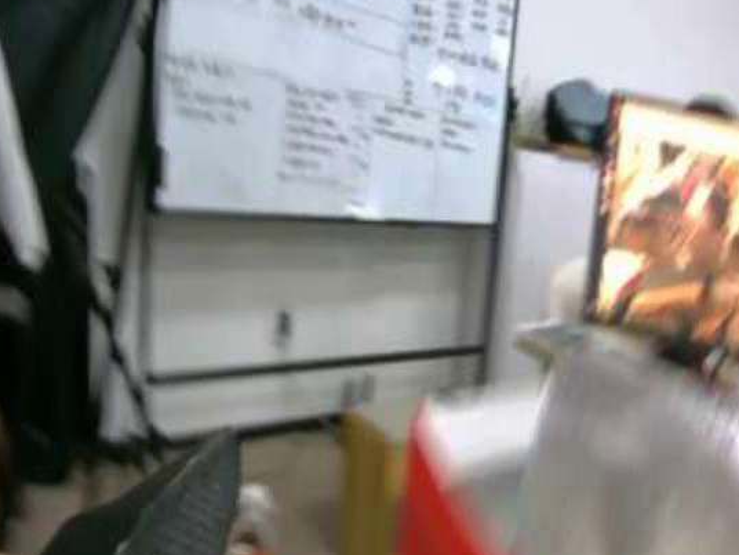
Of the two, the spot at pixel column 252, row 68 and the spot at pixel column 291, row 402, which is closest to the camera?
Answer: The spot at pixel column 252, row 68.
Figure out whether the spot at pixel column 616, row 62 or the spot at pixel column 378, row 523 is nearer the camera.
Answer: The spot at pixel column 378, row 523.
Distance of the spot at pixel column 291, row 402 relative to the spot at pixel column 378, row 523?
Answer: Around 1.15 m.
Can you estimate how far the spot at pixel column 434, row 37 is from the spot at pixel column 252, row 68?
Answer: Around 0.70 m.
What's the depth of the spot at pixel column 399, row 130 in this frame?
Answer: Around 2.70 m.
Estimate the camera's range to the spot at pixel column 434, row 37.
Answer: Around 2.68 m.
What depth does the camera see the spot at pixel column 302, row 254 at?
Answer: Around 2.87 m.
